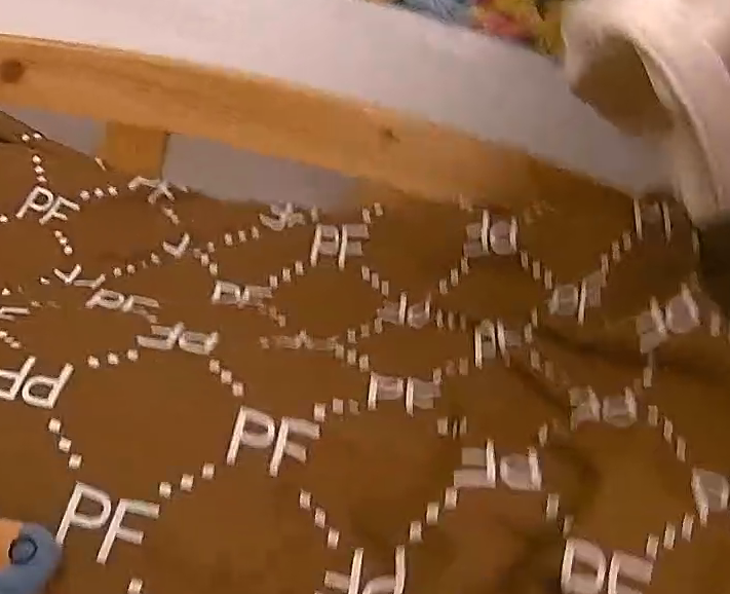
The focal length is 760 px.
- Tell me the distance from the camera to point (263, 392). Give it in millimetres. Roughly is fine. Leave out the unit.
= 317
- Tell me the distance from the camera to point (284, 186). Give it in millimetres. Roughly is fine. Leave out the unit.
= 557
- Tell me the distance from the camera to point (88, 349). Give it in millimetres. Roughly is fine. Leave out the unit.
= 321
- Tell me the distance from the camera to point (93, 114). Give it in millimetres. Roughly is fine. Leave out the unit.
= 545
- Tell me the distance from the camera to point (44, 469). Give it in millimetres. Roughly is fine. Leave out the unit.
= 266
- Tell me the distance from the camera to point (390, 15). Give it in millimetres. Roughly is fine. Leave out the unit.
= 597
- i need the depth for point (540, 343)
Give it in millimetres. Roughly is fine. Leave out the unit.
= 376
